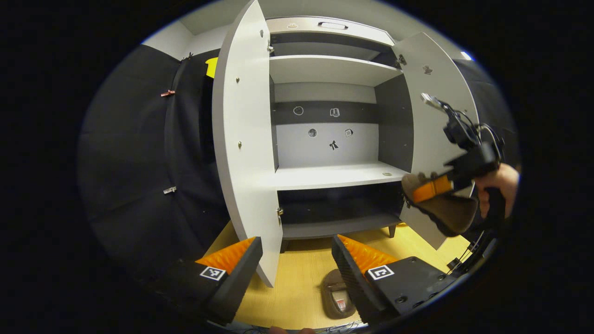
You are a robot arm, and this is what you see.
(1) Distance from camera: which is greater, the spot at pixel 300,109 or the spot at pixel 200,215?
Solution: the spot at pixel 200,215
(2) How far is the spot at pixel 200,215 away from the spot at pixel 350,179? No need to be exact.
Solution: 102 cm
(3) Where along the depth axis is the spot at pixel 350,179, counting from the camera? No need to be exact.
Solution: 44 cm
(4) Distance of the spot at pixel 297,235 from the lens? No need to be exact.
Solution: 44 cm
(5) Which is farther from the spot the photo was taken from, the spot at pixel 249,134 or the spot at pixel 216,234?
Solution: the spot at pixel 216,234
